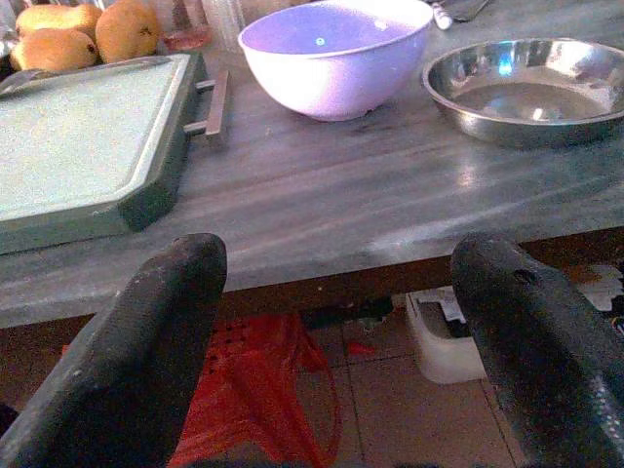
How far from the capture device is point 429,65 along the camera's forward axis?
289mm

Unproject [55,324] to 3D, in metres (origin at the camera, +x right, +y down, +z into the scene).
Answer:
(-0.143, 0.050, 0.215)

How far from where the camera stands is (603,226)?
209 mm

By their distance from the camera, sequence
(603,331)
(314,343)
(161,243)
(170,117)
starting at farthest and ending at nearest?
(314,343) > (170,117) > (161,243) > (603,331)

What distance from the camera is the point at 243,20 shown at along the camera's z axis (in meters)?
0.386

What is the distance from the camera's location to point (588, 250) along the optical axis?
8.64 inches

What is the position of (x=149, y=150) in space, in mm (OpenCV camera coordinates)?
(-112, -56, 266)

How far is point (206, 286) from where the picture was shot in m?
0.089

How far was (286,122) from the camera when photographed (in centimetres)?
31.2

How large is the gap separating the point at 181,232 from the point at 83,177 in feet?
0.268

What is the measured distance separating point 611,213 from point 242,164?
0.223 metres

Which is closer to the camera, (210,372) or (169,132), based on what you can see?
(169,132)

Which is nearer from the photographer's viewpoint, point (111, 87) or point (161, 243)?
point (161, 243)

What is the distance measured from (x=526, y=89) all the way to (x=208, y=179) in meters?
0.241

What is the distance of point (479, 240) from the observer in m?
0.098

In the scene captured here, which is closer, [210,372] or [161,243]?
[161,243]

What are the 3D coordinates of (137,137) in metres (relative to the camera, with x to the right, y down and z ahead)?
(-0.127, -0.069, 0.283)

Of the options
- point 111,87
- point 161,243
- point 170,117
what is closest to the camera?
point 161,243

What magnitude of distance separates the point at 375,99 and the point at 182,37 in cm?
34.4

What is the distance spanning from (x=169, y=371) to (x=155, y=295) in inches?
0.52

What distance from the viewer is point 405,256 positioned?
0.208m

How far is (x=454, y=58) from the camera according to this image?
298mm

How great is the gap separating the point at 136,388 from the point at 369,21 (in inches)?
13.54
